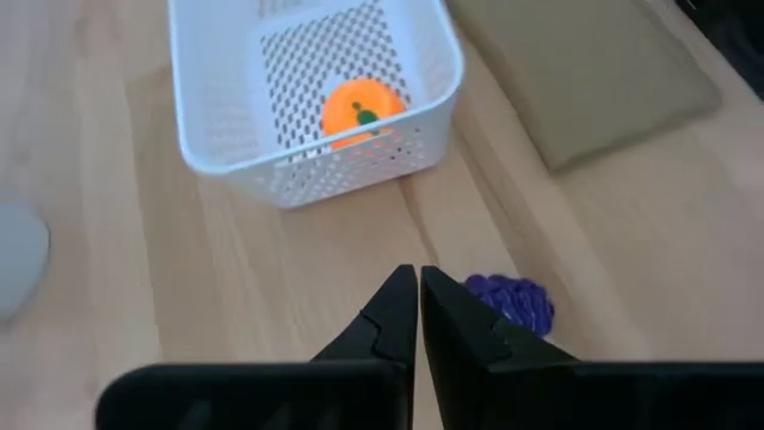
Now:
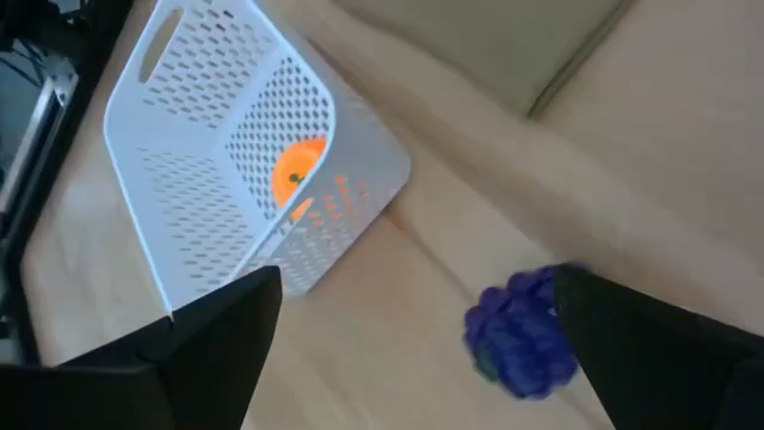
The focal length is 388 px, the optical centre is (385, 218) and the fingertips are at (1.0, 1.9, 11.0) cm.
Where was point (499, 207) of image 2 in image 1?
[497, 220]
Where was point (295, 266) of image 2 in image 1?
[297, 184]
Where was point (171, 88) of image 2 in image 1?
out of view
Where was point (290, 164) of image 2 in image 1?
[359, 93]
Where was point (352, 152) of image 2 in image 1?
[439, 116]
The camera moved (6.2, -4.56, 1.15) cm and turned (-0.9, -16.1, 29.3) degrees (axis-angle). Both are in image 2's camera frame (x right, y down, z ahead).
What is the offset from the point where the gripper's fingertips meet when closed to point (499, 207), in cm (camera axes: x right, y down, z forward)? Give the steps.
Same point in image 1: (497, 220)
Lens distortion: small
Without the rotation = (497, 220) rotated by (0.9, 16.1, -29.3) degrees = (607, 122)
Parallax in x = 607 - 499 = 108 px
Pixels from centre = 607 - 385 = 222 px
Depth = (focal length × move right - pixels from centre × move ahead) / parallax = (388 × 6.2 - 222 × 1.15) / 108 = (2405.6 - 255.3) / 108 = 2150.3 / 108 = 19.9 cm
Right of the camera = (x - centre x) × depth / focal length = (499 - 385) × 19.9 / 388 = 5.8 cm
Down from the camera = (y - centre y) × depth / focal length = (207 - 218) × 19.9 / 388 = -0.6 cm
From the fingertips = (right, down, depth) - fingertips = (5.8, -0.6, 19.9) - (1.0, 1.9, 11.0) = (4.8, -2.5, 8.9) cm
Between the fingers? no
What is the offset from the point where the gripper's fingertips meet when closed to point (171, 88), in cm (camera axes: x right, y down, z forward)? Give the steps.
Same point in image 1: out of view, so can't triangulate
Estimated depth ≈ 28.3 cm
Right of the camera ≈ -15.8 cm
Down from the camera ≈ -9.6 cm
From the fingertips = (right, down, depth) - fingertips = (-15.8, -9.6, 28.3) - (1.0, 1.9, 11.0) = (-16.8, -11.5, 17.3) cm
Between the fingers? no
